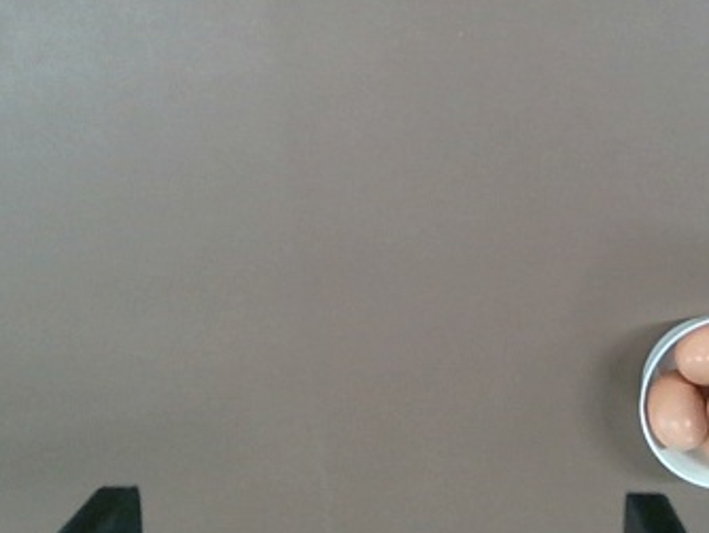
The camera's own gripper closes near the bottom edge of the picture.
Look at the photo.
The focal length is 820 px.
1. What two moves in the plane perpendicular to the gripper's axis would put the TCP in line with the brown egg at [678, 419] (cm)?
It's 16.5 cm right and 11.6 cm down.
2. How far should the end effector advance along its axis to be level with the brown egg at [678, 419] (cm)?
I'd say 35.2 cm.
